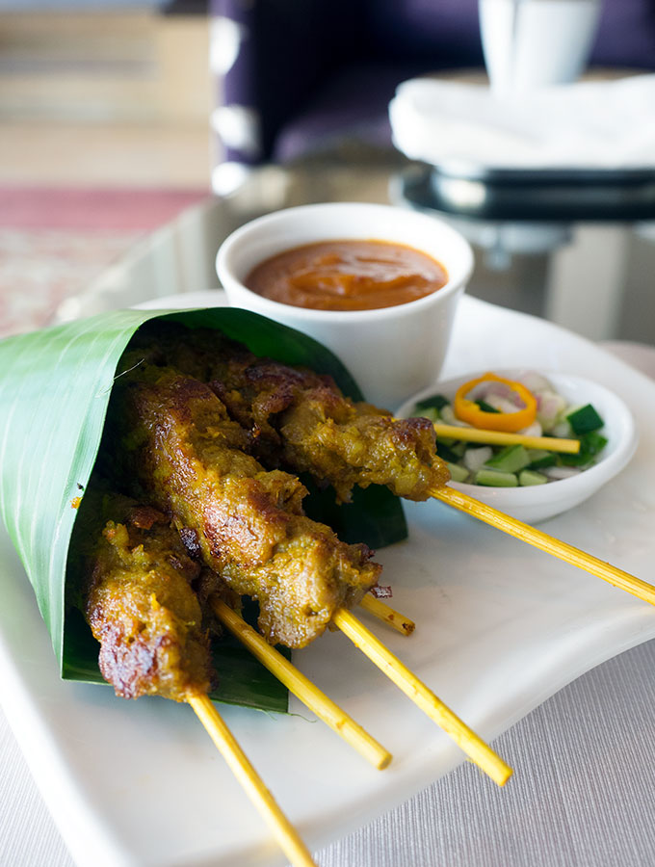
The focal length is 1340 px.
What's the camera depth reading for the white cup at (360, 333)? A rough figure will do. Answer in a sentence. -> Measured from the camera, the white cup at (360, 333) is 421 millimeters away.
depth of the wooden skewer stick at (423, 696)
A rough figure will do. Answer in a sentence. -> The z-distance from the camera to the wooden skewer stick at (423, 696) is 317 millimeters.
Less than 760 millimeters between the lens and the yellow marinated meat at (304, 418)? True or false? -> True
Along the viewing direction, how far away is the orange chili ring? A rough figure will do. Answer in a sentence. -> From the viewpoint of this photo, the orange chili ring is 415 millimeters away.
